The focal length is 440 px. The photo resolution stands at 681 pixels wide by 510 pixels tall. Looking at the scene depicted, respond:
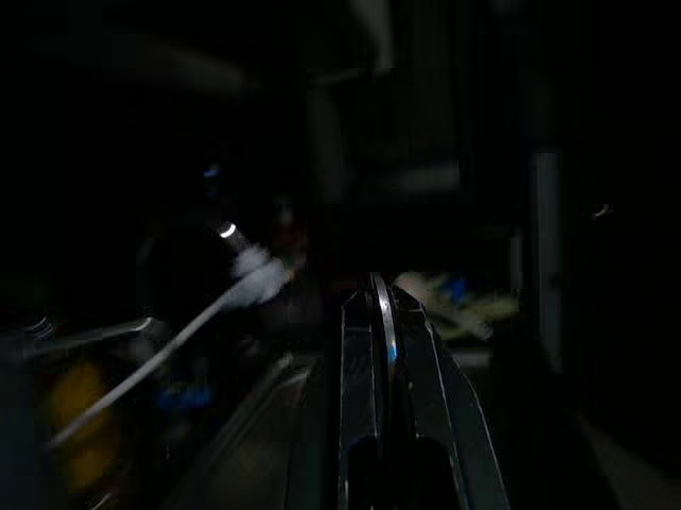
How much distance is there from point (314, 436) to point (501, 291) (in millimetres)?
966

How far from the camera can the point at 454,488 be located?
0.205 ft

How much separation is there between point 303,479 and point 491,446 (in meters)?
0.03

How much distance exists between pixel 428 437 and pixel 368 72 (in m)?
0.85

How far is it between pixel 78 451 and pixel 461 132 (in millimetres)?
871

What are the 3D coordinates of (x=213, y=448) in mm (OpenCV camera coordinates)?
(-175, 263, 586)

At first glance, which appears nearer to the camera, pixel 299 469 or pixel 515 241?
pixel 299 469

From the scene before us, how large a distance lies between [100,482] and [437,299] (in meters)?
0.63

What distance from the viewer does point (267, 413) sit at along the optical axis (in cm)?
69.4

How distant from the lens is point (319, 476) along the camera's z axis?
0.202 feet

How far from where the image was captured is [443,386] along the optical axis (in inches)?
2.86

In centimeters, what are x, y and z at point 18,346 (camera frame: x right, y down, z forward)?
(-26.3, 7.4, 35.1)

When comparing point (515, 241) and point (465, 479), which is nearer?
point (465, 479)

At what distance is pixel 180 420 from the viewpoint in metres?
0.59

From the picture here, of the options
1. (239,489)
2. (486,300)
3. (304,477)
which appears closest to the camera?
(304,477)

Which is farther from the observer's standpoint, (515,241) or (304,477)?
(515,241)

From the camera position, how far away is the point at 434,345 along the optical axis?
81 millimetres

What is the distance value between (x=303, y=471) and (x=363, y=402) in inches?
0.55

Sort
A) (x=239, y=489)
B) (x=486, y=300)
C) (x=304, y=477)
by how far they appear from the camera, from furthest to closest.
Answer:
1. (x=486, y=300)
2. (x=239, y=489)
3. (x=304, y=477)

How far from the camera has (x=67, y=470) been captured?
1.495 feet

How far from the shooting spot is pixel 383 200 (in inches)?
39.00

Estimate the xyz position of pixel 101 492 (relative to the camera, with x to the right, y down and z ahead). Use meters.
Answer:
(-0.270, 0.266, 0.484)

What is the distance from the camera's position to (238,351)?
80.5 centimetres
